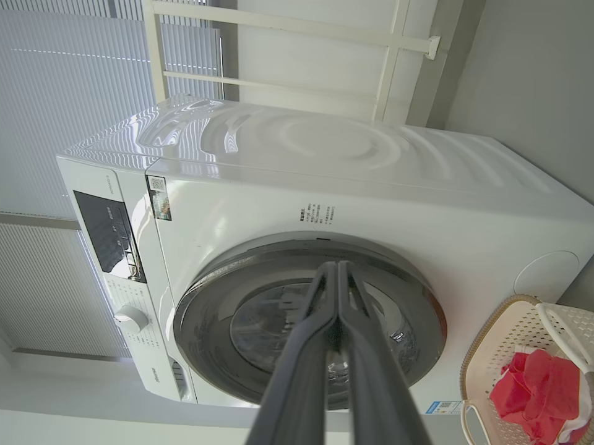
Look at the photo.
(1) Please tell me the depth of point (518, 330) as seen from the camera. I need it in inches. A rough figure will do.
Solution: 19 in
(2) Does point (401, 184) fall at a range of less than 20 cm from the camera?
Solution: No
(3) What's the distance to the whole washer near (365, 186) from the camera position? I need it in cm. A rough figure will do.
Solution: 44 cm
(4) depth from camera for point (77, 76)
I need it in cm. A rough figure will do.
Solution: 135 cm
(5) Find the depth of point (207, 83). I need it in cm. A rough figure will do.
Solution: 132 cm
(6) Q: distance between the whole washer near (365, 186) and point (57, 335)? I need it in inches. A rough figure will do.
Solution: 98 in
